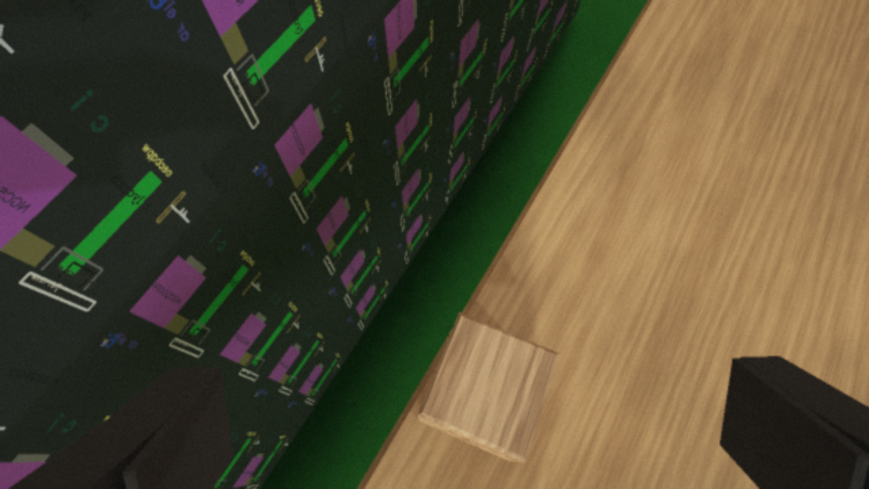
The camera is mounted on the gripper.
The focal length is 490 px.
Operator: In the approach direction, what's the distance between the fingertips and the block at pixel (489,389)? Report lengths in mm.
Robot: 24 mm
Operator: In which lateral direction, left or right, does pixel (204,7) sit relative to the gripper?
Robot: left
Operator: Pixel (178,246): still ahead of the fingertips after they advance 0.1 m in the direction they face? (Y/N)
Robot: Y
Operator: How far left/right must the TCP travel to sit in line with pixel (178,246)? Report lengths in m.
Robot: 0.193 m left
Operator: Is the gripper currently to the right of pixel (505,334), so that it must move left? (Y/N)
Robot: N
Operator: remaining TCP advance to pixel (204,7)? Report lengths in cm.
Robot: 21.5 cm
